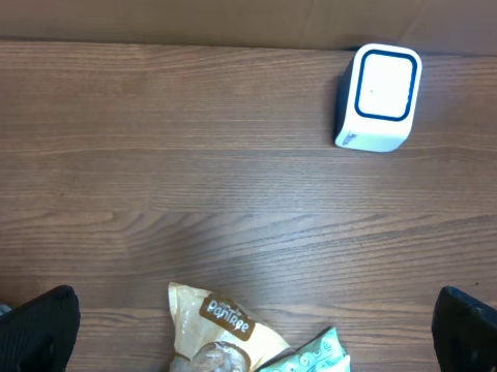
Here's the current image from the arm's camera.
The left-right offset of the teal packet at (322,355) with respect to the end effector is nine centimetres right.
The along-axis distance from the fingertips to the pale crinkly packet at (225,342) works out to nineteen centimetres.
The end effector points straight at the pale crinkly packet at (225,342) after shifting three centimetres left and twenty-five centimetres down.
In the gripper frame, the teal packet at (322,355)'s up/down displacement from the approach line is twenty-nine centimetres down.
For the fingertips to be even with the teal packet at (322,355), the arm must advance twenty centimetres.
